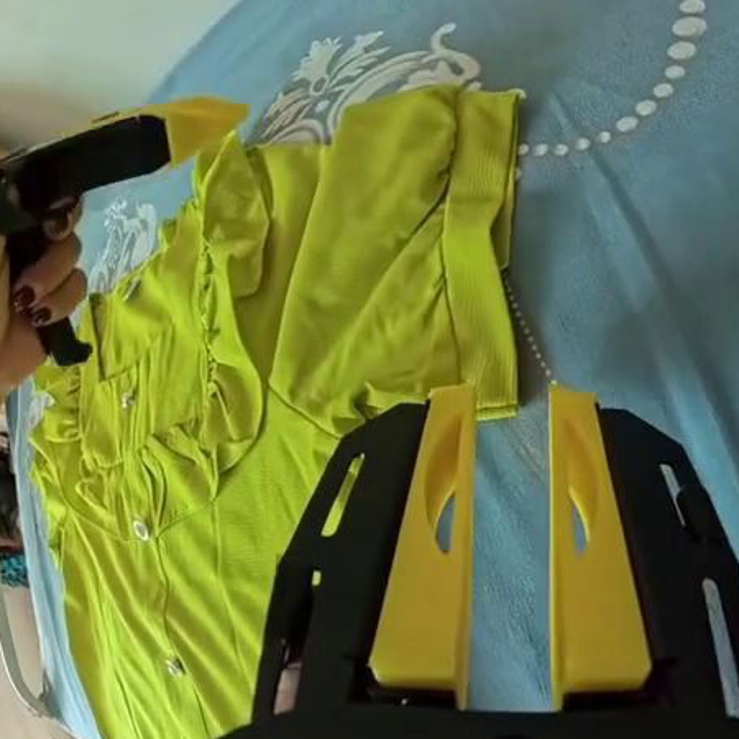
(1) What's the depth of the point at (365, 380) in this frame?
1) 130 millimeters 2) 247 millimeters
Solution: 2)
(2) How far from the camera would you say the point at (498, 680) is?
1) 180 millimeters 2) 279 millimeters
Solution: 1)
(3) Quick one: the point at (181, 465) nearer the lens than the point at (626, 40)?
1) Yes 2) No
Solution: 2)
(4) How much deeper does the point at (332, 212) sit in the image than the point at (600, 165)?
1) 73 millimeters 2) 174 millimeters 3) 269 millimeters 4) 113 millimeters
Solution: 1)
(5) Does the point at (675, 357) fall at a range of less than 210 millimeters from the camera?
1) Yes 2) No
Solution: 1)
